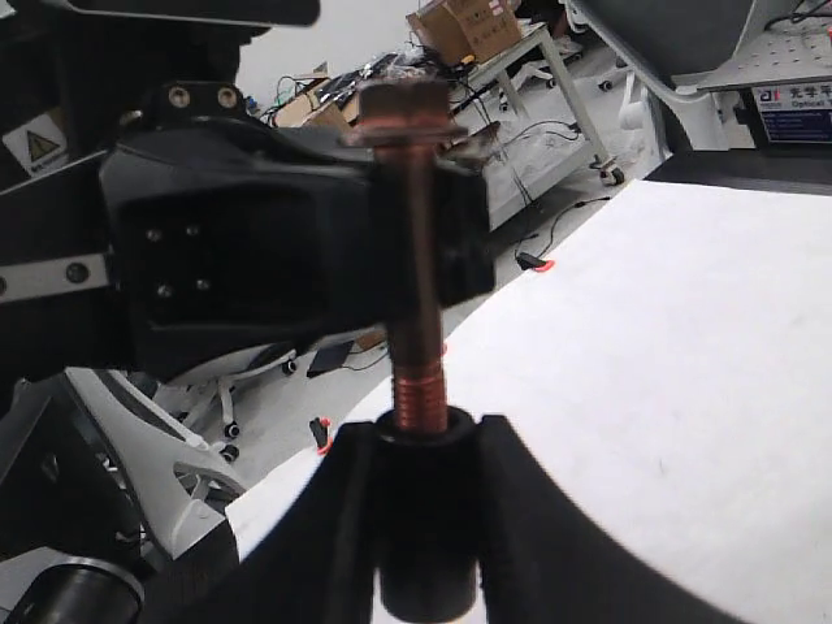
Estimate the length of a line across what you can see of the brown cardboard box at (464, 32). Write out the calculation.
Real size ≈ 39.5 cm
Opposite edges: (415, 32), (520, 32)
Apparent size = 520 - 415 = 105 px
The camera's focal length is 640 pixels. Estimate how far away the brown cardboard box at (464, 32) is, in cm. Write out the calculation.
Distance = focal length * real size / apparent size = 640 * 39.5 / 105 = 240.8 cm
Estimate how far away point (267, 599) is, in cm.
7.0
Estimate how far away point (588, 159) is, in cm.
251.5
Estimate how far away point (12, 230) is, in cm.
15.6
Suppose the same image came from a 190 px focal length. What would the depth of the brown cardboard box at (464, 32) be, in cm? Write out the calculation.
Distance = focal length * real size / apparent size = 190 * 39.5 / 105 = 71.5 cm
